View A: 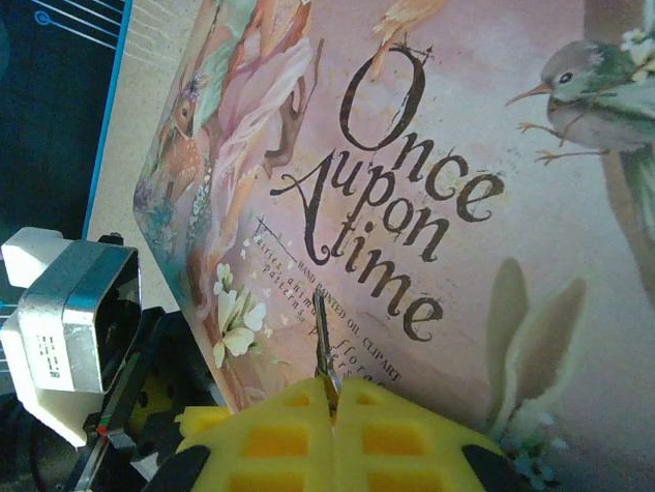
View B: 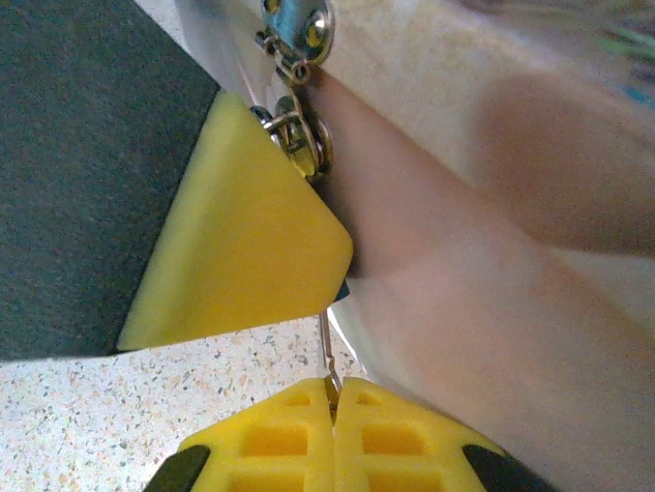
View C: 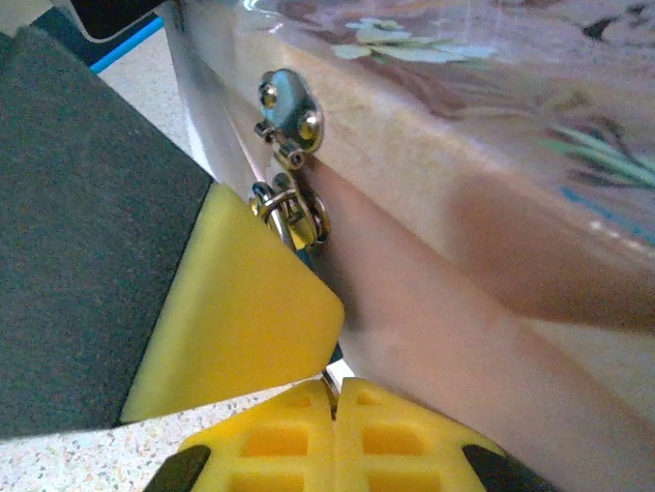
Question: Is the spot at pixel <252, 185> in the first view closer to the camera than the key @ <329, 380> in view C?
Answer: Nope

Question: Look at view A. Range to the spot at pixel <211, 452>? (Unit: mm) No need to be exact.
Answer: 62 mm

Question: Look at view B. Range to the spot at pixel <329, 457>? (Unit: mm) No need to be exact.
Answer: 60 mm

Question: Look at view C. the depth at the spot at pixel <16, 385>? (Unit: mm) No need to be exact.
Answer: 47 mm

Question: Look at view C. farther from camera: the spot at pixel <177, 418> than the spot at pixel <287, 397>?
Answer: Yep

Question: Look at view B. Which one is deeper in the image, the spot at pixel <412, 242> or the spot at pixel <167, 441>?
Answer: The spot at pixel <167, 441>

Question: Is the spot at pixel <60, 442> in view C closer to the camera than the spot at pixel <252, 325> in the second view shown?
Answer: Nope

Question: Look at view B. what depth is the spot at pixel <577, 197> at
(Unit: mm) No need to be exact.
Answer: 37 mm

